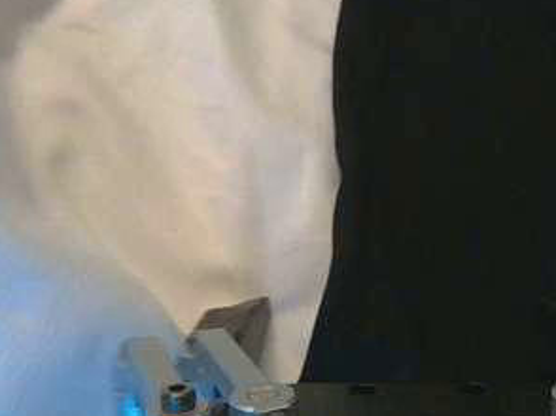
> For the log: distance between point (430, 116) and point (280, 48) in centimeters?
Approximately 6.3 centimeters
> Along the viewing direction, how far away is point (40, 31) in centimeters?
Approximately 26.8 centimeters
> Along the viewing direction, how far away is point (494, 280) in centimeters?
Approximately 24.1 centimeters
> Find the depth of point (16, 377). Report lengths in centimeters.
Approximately 17.2 centimeters
> Out of point (430, 116) and point (294, 348), which is closer in?
Point (294, 348)
> Along the optical axis, what's the offset from point (449, 275) to point (280, 48) in centimeters?
Approximately 4.8 centimeters
> Distance, point (16, 377) to point (449, 275) in centimeters?
Approximately 12.9 centimeters
